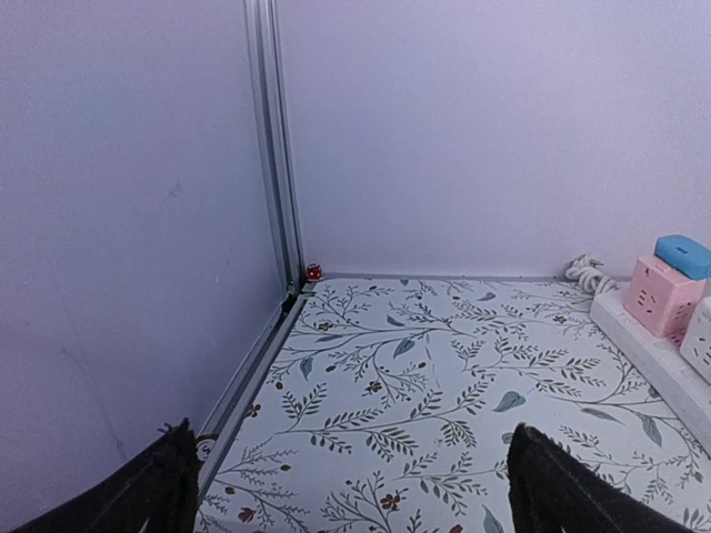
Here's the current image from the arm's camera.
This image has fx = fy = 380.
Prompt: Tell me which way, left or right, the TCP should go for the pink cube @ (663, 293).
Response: The answer is right.

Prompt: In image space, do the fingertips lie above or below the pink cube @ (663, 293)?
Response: The fingertips appear below the pink cube @ (663, 293) in the image.

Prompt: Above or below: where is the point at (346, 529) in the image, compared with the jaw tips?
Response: In the image, the point at (346, 529) is below the jaw tips.

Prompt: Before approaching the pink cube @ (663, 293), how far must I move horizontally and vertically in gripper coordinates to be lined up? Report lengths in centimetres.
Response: Shift 28.6 centimetres to the right and 5.4 centimetres down.

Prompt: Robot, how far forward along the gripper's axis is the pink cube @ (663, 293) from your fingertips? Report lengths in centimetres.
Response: About 16.7 centimetres, forward only.

